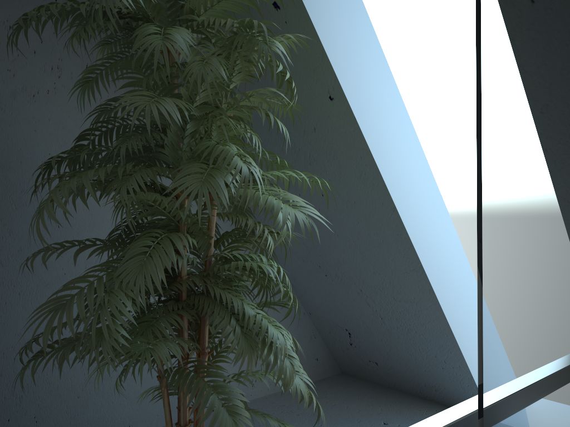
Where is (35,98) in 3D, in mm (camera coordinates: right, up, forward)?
(-1138, 525, 2255)

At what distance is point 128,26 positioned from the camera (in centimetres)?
151

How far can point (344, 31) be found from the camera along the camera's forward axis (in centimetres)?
197

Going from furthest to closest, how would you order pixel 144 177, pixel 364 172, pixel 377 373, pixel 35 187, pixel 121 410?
pixel 377 373 > pixel 121 410 > pixel 364 172 > pixel 35 187 > pixel 144 177

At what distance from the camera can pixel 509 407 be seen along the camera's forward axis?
47 cm

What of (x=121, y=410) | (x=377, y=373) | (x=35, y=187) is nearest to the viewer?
(x=35, y=187)

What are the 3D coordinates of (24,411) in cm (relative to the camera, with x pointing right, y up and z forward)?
(-117, -89, 221)

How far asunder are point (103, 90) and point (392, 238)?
1.60 meters

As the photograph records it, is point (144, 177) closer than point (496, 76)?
No

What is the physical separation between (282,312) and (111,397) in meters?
1.16

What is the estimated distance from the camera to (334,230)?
2.57m

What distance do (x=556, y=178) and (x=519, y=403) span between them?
0.25 m

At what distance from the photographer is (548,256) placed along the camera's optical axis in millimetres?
537

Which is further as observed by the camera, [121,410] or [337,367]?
[337,367]

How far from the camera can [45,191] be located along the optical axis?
2.28 m

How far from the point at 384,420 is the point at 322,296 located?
781 millimetres

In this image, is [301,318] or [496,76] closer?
[496,76]

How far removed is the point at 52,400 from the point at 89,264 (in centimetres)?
64

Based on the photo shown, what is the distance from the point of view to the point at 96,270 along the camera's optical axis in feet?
4.25

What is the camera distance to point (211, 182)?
119cm

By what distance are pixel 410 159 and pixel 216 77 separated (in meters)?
1.14

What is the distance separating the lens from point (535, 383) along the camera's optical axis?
51 centimetres

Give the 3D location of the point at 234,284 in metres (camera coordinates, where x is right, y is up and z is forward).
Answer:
(-0.17, -0.25, 1.71)
